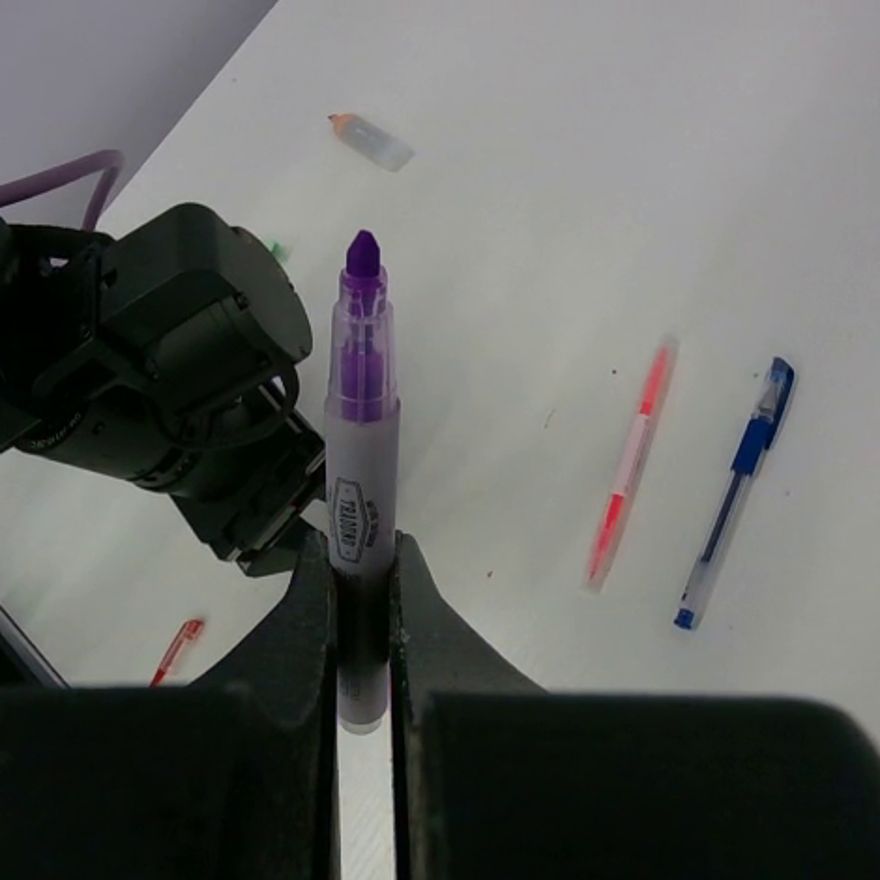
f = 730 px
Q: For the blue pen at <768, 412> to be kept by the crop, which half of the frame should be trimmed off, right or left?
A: Left
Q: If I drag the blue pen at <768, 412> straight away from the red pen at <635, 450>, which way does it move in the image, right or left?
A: Right
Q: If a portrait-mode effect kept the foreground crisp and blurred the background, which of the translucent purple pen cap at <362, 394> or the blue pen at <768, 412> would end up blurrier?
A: The blue pen
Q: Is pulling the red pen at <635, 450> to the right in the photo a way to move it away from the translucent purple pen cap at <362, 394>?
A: Yes
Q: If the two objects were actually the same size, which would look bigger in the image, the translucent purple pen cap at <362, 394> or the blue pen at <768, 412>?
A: The translucent purple pen cap
